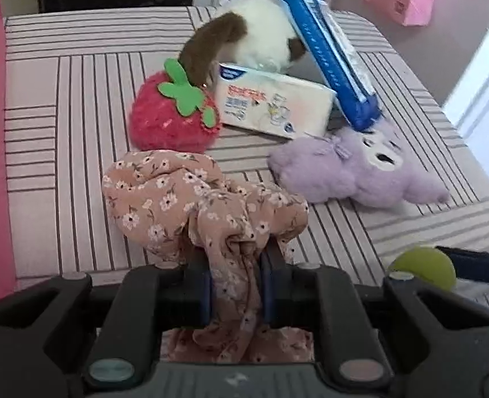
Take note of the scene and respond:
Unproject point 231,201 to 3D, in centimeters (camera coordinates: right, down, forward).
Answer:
(-0.4, 0.1, 14.9)

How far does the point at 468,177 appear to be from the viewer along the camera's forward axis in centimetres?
34.2

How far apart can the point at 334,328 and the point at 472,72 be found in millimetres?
905

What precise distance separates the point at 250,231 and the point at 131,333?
7.6 centimetres

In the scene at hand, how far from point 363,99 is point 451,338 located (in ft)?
0.871

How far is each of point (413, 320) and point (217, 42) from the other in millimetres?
237

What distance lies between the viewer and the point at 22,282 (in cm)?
21.4

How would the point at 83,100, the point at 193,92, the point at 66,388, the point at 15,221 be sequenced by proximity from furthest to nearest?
the point at 83,100 > the point at 193,92 > the point at 15,221 > the point at 66,388

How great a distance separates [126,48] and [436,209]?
28.9cm

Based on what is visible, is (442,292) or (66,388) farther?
(442,292)

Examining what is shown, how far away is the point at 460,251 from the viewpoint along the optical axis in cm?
22.7

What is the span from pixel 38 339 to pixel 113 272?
0.170 metres

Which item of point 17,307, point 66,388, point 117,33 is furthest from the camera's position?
point 117,33

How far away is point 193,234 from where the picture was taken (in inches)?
5.54

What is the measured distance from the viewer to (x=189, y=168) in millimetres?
169

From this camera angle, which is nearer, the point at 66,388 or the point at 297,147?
the point at 66,388

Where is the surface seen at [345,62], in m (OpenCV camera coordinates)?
(0.080, -0.105, 0.315)

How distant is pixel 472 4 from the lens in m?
0.717

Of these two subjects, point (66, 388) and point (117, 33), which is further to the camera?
point (117, 33)

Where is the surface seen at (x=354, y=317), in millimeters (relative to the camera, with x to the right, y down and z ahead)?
(22, 24, 82)

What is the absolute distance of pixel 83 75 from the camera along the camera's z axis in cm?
31.4

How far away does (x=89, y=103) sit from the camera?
0.978 ft

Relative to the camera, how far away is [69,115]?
288mm
